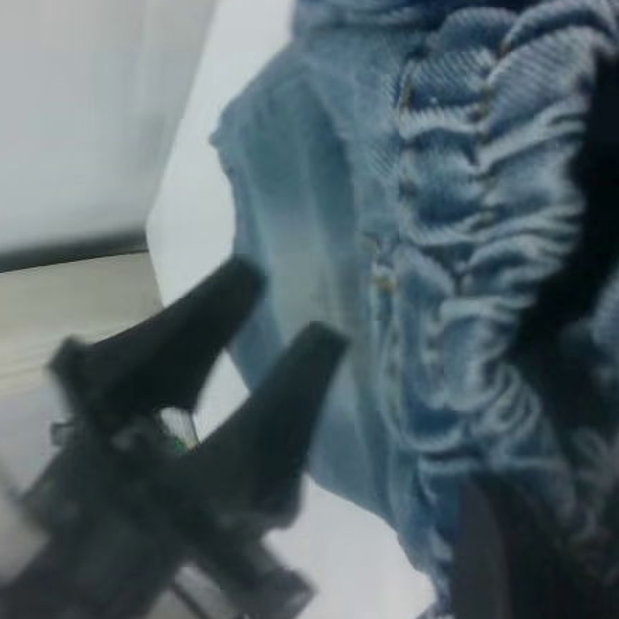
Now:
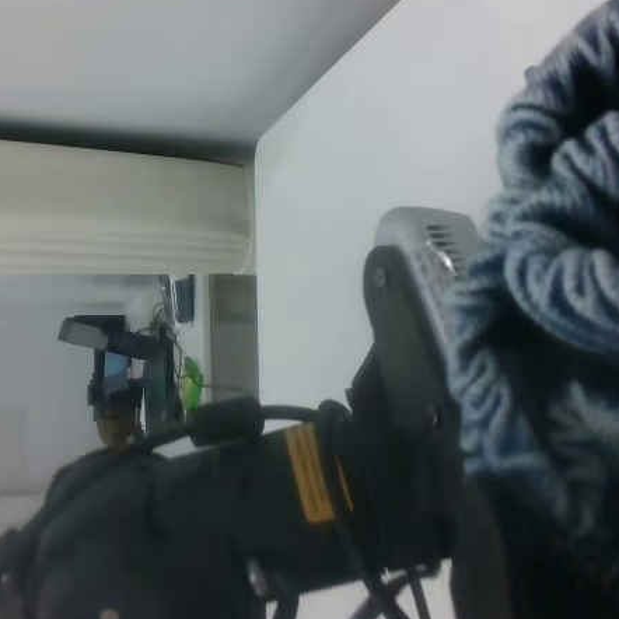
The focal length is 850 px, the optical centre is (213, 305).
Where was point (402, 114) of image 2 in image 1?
[225, 190]
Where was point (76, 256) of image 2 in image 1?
[8, 377]
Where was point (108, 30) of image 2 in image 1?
out of view
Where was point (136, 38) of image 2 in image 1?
out of view
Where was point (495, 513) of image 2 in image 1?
on the gripper
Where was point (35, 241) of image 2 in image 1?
out of view
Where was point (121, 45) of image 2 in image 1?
out of view
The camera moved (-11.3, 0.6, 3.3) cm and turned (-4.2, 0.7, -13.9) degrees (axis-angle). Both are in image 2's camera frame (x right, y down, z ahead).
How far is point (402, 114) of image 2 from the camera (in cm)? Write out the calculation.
Match in image 1: (225, 190)
Lens distortion: small
With the camera's turn undone = (225, 190) rotated by (4.2, -0.7, 13.9) degrees = (250, 132)
Disparity in x = 250 - 402 = -152 px
Pixels from centre = 250 - 213 = 37 px
Depth = (focal length * move right - pixels from centre * move ahead) / disparity = (850 * (-11.3) - 37 * 3.3) / (-152) = (-9605 - 122.1) / (-152) = -9727.1 / (-152) = 64.0 cm
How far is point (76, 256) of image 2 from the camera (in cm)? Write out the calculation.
Match in image 1: (8, 377)
Lens distortion: small
With the camera's turn undone = (8, 377) rotated by (4.2, -0.7, 13.9) degrees = (-6, 263)
Disparity in x = -6 - 76 = -82 px
Pixels from centre = -6 - 213 = -219 px
Depth = (focal length * move right - pixels from centre * move ahead) / disparity = (850 * (-11.3) - (-219) * 3.3) / (-82) = (-9605 - (-722.7)) / (-82) = -8882.3 / (-82) = 108.3 cm
